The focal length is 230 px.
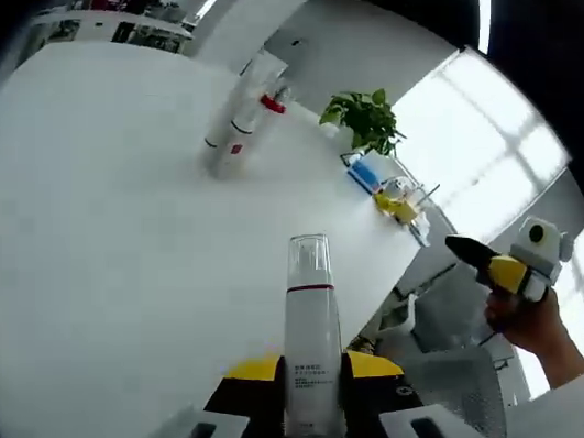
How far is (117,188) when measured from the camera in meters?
0.20

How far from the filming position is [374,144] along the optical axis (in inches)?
39.66

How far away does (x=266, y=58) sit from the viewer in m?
0.26

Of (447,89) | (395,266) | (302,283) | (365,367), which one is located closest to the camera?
(365,367)

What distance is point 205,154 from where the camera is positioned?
0.33m

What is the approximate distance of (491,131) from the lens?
1686 millimetres

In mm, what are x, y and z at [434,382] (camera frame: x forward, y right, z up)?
(143, 130, -146)

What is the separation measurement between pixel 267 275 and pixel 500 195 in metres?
2.66

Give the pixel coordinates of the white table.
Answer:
(102,256)

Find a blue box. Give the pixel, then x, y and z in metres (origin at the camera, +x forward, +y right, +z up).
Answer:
(366, 173), at (0.876, 0.291, 0.185)

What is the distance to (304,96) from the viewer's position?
2831 mm

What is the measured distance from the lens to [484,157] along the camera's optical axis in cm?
178.2

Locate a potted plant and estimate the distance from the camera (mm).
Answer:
[362,119], 974 mm

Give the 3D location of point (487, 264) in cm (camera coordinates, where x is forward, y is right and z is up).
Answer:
(19.1, 22.1, -4.4)

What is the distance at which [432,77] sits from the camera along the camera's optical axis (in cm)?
196.8

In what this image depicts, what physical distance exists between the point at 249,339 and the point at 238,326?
0.02 meters

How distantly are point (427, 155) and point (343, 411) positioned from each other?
8.717 feet

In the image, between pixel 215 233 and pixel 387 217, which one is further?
pixel 387 217

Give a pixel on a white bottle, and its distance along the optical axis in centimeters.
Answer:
(312, 339), 9.3 centimeters

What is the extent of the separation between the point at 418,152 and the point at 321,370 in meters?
2.66

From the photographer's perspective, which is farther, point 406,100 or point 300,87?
point 300,87
